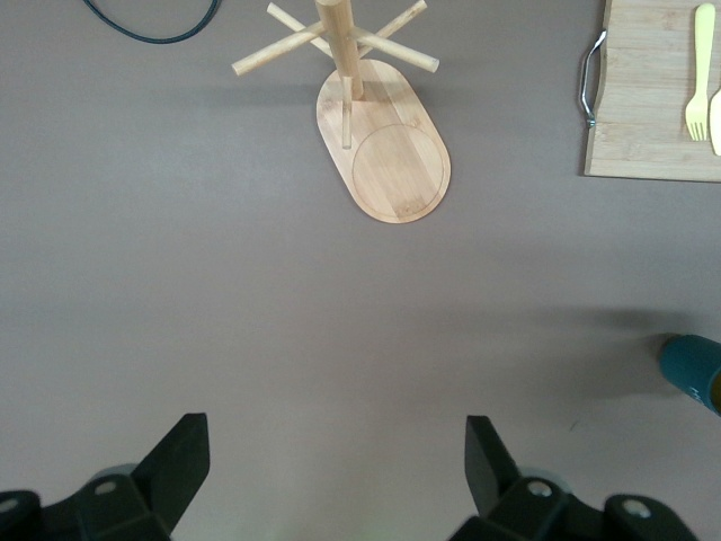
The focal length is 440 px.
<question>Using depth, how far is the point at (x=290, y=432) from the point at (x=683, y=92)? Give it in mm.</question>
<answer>698 mm</answer>
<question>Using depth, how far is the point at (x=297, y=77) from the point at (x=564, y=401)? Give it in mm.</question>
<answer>587 mm</answer>
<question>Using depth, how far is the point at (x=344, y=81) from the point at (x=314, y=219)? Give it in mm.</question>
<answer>197 mm</answer>
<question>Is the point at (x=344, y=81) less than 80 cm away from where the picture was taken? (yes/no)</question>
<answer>Yes</answer>
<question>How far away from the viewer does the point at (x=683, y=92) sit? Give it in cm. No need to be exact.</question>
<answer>54 cm</answer>
